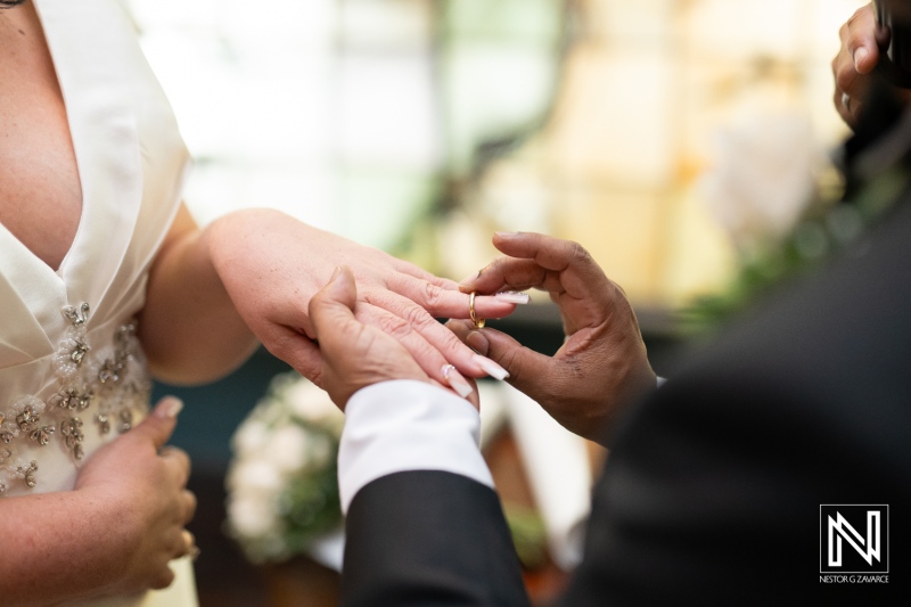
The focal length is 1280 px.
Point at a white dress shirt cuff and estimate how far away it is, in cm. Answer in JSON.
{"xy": [408, 435], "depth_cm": 74.8}
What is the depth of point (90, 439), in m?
0.915
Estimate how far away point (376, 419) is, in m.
0.764
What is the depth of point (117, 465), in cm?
89.3
